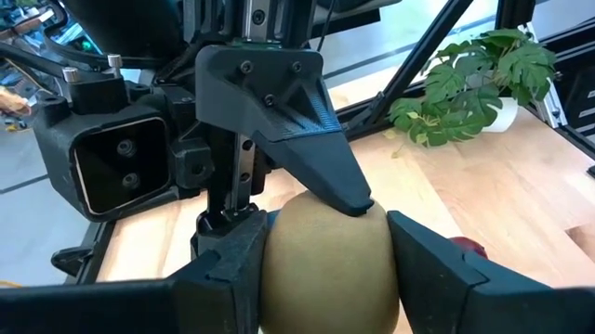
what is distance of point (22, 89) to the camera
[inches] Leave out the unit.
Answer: 147.6
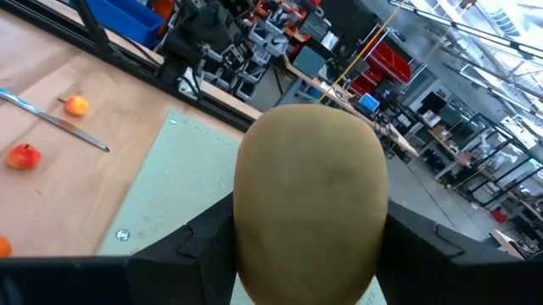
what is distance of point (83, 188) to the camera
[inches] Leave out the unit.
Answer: 14.6
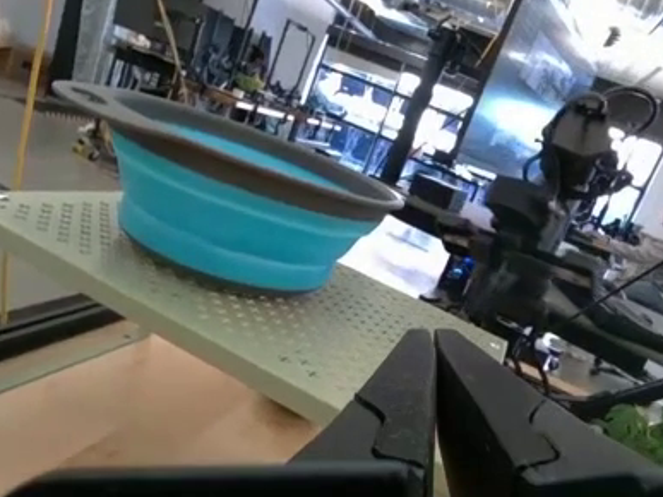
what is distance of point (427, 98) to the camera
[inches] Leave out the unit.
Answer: 54.2
